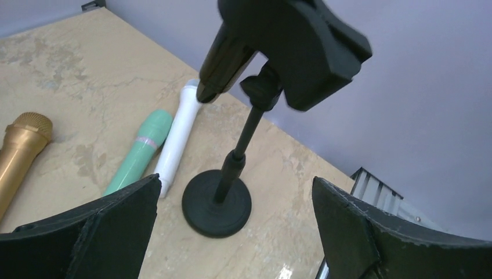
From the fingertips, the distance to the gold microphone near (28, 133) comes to 35.8 centimeters.
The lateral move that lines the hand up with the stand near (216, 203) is 4.3 centimeters to the left.
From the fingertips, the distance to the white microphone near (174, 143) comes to 28.0 centimeters.
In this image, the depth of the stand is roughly 38.0 centimeters.
